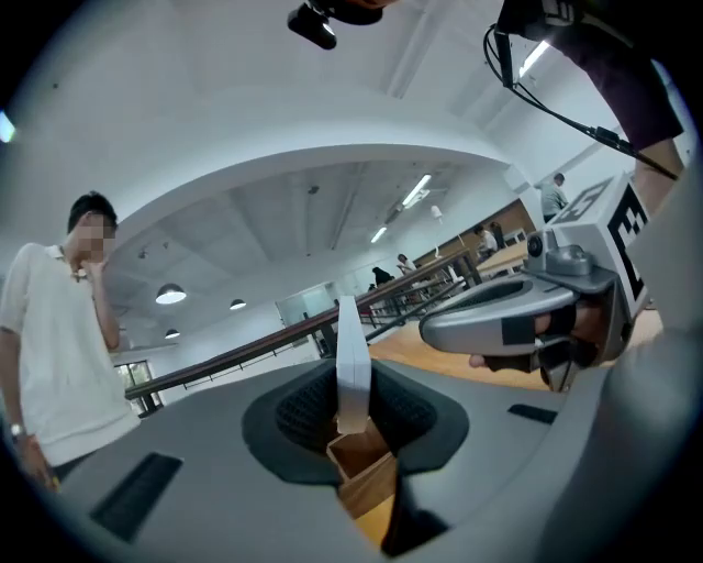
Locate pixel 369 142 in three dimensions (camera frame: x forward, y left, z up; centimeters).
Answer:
(146.5, -19.4, 147.7)

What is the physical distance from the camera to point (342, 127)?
4.558ft

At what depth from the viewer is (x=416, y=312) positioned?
3.528ft

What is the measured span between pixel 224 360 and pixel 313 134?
194.6 centimetres

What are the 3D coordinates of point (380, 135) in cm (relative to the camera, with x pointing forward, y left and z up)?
(151.3, -33.0, 164.2)

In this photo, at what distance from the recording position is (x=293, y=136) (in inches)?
48.98

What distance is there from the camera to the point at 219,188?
1171 millimetres

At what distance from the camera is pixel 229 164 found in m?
1.06

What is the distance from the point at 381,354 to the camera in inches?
23.38

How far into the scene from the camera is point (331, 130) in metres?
1.35

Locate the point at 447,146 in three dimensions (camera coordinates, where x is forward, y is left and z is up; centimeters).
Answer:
(182.9, -140.3, 195.7)

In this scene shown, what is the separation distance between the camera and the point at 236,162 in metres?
1.08

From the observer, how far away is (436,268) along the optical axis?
1.12 metres
